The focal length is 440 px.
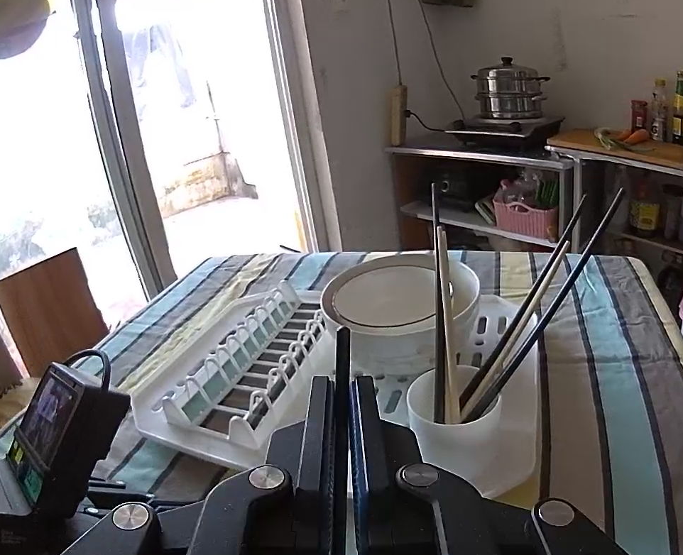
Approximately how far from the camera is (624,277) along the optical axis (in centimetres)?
51.7

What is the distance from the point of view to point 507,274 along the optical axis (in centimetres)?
57.4

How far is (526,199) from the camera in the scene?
4.377 feet

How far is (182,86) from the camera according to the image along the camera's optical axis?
280.9cm

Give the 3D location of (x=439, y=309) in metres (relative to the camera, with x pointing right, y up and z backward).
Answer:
(0.075, -0.025, -0.331)

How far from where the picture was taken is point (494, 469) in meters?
0.28

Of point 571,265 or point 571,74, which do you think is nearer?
point 571,265

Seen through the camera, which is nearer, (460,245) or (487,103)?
(487,103)

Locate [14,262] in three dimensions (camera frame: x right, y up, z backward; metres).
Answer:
(-0.976, 0.048, -1.041)

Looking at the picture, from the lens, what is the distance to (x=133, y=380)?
18.97 inches

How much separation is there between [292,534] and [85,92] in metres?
1.38

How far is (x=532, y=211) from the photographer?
129.5 cm

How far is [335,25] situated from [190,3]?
2.09m

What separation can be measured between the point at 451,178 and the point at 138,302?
1.23 m

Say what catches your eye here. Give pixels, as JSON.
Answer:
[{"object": "utensil cup", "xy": [454, 422]}, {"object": "black chopstick", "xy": [341, 358]}]

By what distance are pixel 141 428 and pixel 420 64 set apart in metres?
1.69

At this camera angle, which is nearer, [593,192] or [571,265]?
[571,265]

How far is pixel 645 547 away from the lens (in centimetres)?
20.2
